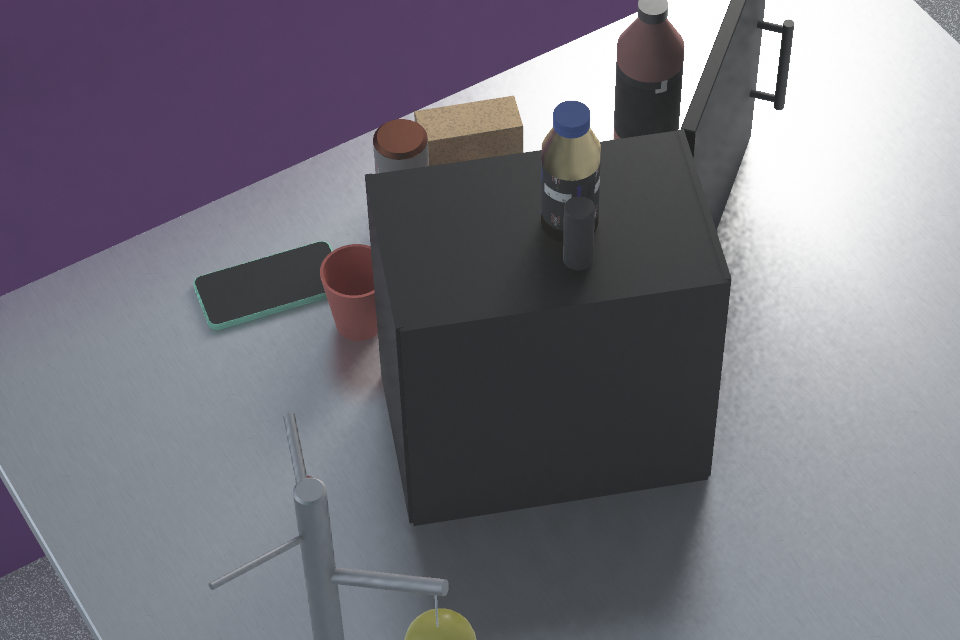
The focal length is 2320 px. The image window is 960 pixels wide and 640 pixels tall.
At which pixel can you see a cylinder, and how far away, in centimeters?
(578, 233), 189.7 centimeters

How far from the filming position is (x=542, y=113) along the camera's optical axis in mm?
2442

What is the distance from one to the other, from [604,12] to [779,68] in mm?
715

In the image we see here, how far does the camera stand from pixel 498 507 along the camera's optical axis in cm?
212.2

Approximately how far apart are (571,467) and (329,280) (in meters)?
0.317

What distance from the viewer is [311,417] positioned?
2.200 meters

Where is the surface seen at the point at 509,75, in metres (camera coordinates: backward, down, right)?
(-2.478, -0.261, 0.031)

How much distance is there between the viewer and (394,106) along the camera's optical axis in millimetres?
2870

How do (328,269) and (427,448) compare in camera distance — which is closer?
(427,448)

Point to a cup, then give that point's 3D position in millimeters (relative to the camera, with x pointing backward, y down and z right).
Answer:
[351,291], at (-2268, -28, -125)

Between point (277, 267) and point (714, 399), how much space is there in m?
0.496

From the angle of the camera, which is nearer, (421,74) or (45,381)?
(45,381)

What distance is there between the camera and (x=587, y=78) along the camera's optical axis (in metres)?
2.473

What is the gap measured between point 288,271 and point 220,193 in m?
0.530

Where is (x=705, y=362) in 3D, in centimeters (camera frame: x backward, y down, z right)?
(-200.5, 3.7, 19.5)

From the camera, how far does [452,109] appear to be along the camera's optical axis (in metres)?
2.336

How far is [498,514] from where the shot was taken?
2.127 metres

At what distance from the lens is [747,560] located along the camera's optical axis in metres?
2.092

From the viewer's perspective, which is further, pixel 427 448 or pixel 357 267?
pixel 357 267
